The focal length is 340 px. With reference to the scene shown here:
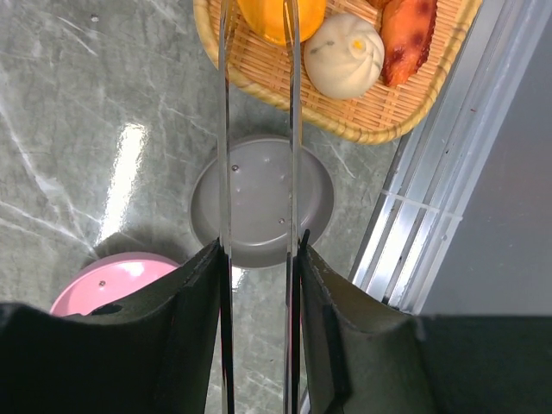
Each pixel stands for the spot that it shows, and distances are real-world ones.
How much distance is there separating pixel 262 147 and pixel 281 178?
0.031 m

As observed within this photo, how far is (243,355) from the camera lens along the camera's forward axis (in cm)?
31.9

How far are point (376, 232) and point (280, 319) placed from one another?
0.400ft

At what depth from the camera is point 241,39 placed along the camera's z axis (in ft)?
0.768

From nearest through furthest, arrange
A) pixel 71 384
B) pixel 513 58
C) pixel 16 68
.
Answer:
pixel 71 384 < pixel 16 68 < pixel 513 58

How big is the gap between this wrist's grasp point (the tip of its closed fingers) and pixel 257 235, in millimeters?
141

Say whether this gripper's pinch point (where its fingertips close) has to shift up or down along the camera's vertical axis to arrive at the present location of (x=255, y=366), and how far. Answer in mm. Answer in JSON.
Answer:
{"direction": "down", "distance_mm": 134}

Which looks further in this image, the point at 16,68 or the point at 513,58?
the point at 513,58

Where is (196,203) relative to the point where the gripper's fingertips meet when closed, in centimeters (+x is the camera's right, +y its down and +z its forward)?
(-5.2, -2.2, 10.1)

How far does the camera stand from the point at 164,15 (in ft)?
0.771

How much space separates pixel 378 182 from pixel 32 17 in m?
0.285

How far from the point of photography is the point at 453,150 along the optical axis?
31.3cm

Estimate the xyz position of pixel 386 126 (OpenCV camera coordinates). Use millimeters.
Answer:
(90, -67, 271)

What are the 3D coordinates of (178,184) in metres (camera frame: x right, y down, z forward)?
(-0.076, -0.020, 0.266)

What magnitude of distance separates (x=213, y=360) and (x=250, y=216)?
0.470 feet

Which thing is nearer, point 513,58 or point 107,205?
point 107,205

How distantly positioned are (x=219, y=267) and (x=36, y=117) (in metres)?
0.197

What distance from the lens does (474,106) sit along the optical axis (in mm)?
306

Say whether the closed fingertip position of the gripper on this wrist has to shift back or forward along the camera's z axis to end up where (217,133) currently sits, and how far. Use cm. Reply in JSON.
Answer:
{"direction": "forward", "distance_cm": 11.0}

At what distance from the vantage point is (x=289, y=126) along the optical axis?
27.1 centimetres

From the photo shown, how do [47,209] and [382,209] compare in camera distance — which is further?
[382,209]

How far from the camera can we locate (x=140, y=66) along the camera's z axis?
24.0cm

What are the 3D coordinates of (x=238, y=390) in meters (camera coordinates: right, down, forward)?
(-0.035, 0.176, 0.327)

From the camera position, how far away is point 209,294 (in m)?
0.114

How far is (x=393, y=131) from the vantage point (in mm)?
268

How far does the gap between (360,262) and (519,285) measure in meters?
0.198

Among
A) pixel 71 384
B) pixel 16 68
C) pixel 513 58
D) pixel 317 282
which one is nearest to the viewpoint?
pixel 71 384
